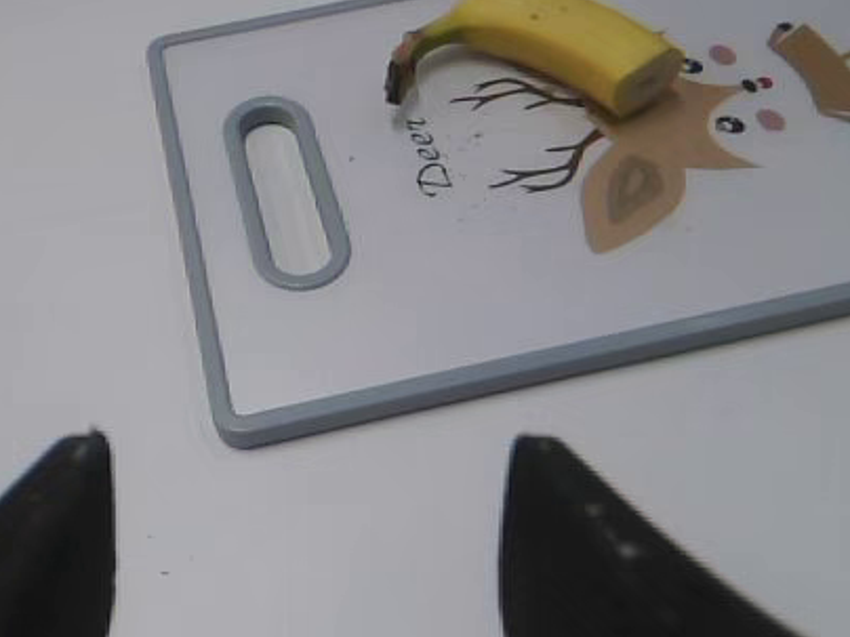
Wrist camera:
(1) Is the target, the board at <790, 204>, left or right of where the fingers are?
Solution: Right
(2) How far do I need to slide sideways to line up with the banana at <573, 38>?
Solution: Right: 11.9 centimetres
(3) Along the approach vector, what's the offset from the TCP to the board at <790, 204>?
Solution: 29.4 centimetres
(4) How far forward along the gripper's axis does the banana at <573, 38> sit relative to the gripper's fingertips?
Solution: 34.7 centimetres
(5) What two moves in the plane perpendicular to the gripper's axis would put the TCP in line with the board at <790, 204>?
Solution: Right: 19.7 centimetres; down: 6.3 centimetres
